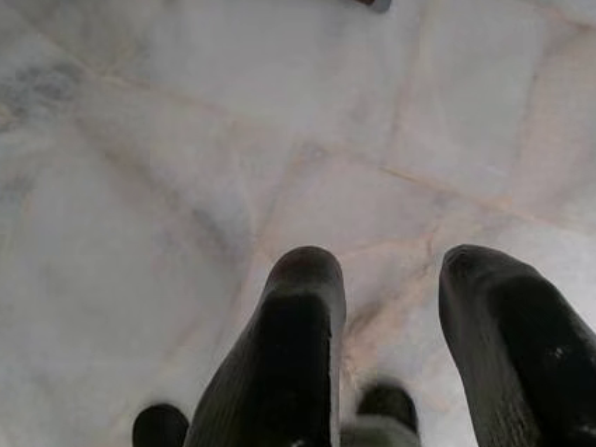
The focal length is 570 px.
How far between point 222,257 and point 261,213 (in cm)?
7.1

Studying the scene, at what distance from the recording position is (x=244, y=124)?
2.340 ft

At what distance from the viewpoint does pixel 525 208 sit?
0.64m

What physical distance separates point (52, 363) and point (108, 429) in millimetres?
106

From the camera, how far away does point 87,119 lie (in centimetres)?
74.8

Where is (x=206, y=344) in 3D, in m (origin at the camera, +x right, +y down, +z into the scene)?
(-0.107, 0.143, 0.679)

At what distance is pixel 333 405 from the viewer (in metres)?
0.07

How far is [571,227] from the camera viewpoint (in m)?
0.63

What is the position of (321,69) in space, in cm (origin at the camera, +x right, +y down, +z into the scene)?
(3.0, -19.2, 70.8)

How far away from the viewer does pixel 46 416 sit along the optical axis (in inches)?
27.42

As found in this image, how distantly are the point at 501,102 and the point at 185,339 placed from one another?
1.543ft

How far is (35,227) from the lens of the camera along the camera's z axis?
0.73 meters

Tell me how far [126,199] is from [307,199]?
22.8cm

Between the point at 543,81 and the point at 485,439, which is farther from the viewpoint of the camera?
the point at 543,81

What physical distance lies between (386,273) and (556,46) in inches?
13.45

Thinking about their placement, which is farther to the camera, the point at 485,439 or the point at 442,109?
the point at 442,109

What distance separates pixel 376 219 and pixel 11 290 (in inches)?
18.14

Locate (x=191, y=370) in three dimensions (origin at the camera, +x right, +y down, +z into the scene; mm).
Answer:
(-125, 174, 677)

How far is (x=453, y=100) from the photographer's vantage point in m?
0.68

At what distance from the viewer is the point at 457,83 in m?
0.68
